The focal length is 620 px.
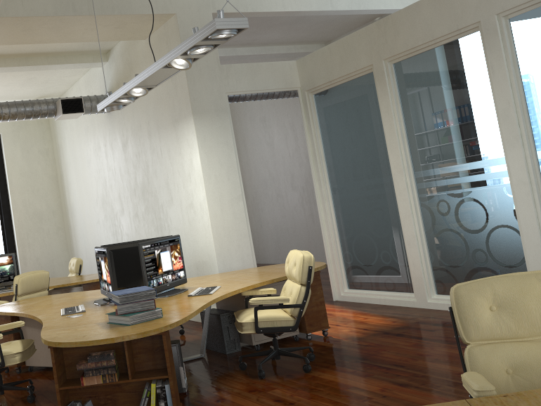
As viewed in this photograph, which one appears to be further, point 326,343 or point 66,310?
point 326,343

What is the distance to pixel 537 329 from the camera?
299 cm

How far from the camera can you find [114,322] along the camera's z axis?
4.72m

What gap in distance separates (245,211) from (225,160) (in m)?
0.73

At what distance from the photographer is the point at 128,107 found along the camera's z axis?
984cm

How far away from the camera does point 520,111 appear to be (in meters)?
6.62

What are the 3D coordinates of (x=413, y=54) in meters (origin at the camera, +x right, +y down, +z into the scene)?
(1.56, -1.68, 7.56)

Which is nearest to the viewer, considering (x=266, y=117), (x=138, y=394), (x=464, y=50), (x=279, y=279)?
(x=138, y=394)

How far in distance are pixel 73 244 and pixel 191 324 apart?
19.3ft

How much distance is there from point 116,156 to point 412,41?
207 inches

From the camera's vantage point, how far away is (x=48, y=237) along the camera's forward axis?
13.6 meters

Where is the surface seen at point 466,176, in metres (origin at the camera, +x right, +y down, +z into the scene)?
(2.01, -0.29, 7.28)

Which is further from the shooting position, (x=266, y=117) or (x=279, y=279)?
(x=266, y=117)

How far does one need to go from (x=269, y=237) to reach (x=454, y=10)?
918cm

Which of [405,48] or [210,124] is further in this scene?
[210,124]

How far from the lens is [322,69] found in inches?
343

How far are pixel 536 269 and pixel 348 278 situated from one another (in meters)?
2.73

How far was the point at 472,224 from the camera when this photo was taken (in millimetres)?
7315

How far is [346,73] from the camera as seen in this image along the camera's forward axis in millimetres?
8355

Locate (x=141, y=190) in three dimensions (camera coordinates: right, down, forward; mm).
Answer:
(-2031, -200, 9829)

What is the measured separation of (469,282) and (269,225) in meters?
12.4

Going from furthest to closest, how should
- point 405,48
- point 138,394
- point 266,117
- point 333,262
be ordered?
point 266,117, point 333,262, point 405,48, point 138,394

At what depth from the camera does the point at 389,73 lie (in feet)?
25.7
